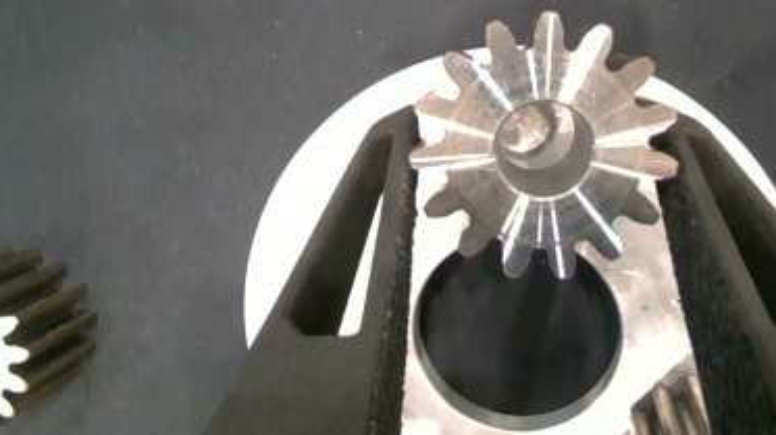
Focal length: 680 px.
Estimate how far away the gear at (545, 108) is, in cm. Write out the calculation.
Physical size ≈ 3.8 cm
Opposite edges: (540, 247), (550, 12)
Size in pixels = √((550 − 540)² + (247 − 12)²) = 235 px
Distance = focal length × physical size ÷ size in pixels = 680 × 3.8 ÷ 235 = 11.0 cm
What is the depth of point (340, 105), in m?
0.17
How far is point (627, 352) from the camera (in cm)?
15.6
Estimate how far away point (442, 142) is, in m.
0.11
